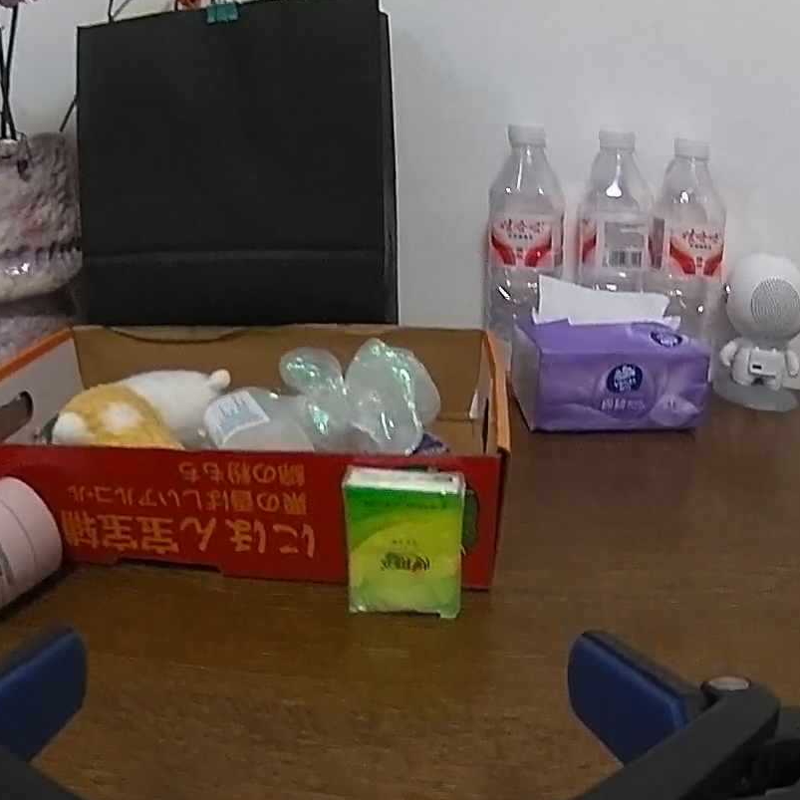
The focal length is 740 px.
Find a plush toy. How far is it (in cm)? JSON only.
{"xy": [131, 411], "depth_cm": 39.9}
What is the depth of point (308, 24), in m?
0.483
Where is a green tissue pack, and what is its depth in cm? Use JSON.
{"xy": [406, 539], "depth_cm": 31.4}
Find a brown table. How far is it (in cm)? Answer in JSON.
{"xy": [728, 589], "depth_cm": 33.4}
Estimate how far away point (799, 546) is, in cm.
36.4
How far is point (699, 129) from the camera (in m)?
0.562
